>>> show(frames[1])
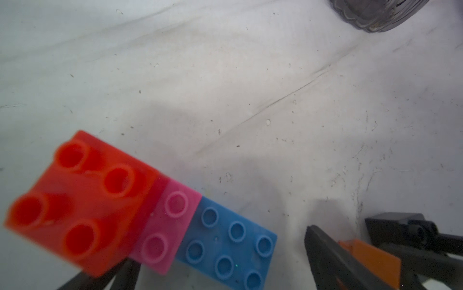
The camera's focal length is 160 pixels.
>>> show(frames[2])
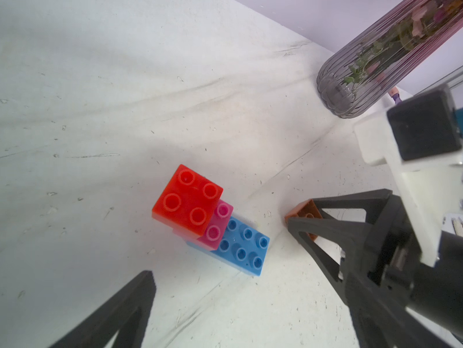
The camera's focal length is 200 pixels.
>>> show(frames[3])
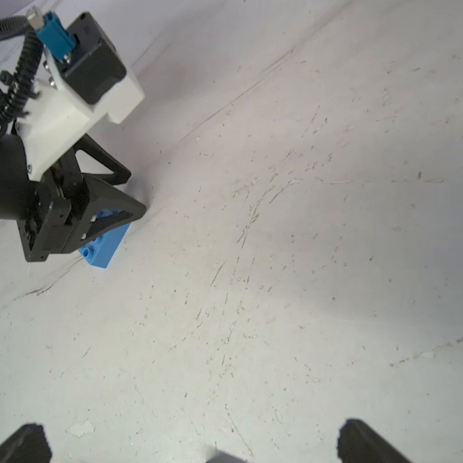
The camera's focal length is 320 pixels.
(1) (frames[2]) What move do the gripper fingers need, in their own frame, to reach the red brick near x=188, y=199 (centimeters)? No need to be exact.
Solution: That's 4cm left, 2cm up and 4cm forward.
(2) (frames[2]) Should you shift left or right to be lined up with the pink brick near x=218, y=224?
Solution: Left, I think.
